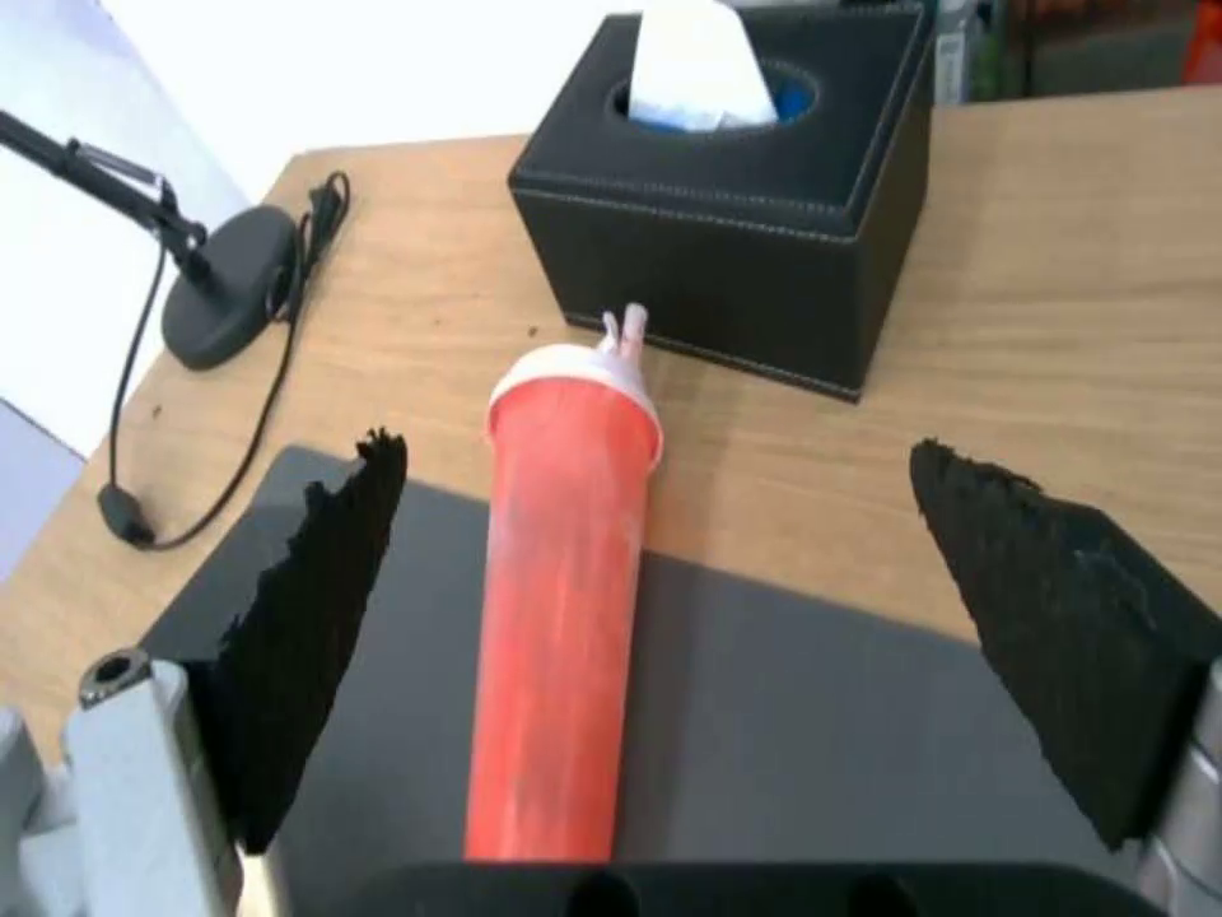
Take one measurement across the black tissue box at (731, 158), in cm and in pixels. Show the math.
Actual size: about 21.4 cm
Edge pixels: (551, 109), (920, 210)
Apparent size = sqrt((920 - 551)^2 + (210 - 109)^2) = 383 px
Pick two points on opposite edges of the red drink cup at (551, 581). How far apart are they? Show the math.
Actual size: about 6.7 cm
Edge pixels: (485, 578), (635, 586)
Apparent size = sqrt((635 - 485)^2 + (586 - 578)^2) = 150 px
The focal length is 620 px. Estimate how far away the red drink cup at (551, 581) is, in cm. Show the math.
Distance = focal length * actual size / apparent size = 620 * 6.7 / 150 = 27.7 cm
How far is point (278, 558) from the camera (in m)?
0.083
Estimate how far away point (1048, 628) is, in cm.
9.1
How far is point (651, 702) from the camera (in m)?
0.296
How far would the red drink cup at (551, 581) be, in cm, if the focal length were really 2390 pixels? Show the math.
Distance = focal length * actual size / apparent size = 2390 * 6.7 / 150 = 106.8 cm
